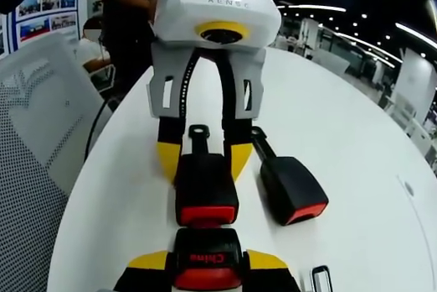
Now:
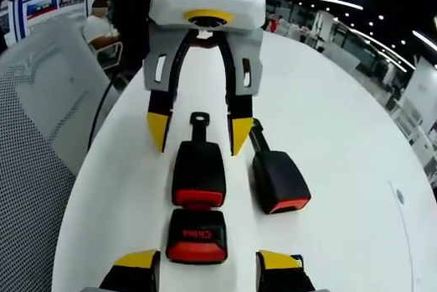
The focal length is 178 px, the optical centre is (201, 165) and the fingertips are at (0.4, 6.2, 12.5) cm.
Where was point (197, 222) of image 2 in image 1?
[204, 245]
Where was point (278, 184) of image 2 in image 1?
[292, 191]
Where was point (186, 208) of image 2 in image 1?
[192, 227]
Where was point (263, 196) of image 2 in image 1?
[276, 207]
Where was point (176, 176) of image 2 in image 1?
[179, 191]
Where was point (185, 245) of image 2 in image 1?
[194, 271]
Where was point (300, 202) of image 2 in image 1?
[318, 208]
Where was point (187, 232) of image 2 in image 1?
[195, 257]
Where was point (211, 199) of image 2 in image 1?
[221, 215]
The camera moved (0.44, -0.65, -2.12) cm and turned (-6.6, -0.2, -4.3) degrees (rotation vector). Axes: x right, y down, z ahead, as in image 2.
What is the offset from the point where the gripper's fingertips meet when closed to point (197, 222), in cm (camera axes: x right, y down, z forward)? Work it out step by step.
In image 1: (204, 245)
Lens distortion: small
Corrected for the turn = (204, 245) rotated by (6.6, 0.2, 4.3) degrees = (199, 222)
Shift in x = 199 - 197 = 2 px, too small to triangulate
Estimated depth ≈ 14.5 cm
Right of the camera ≈ -0.4 cm
Down from the camera ≈ 4.8 cm
From the fingertips = (right, down, depth) - fingertips = (-0.4, 4.8, 14.5) - (0.4, 6.2, 12.5) = (-0.8, -1.4, 2.0) cm
Between the fingers? no
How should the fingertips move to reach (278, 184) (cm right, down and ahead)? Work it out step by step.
In image 1: (292, 191)
Lens distortion: too large to triangulate
Estimated depth ≈ 17.1 cm
Right of the camera ≈ 7.9 cm
Down from the camera ≈ 1.9 cm
From the fingertips = (right, down, depth) - fingertips = (7.9, 1.9, 17.1) - (0.4, 6.2, 12.5) = (7.5, -4.3, 4.6) cm
Between the fingers? no
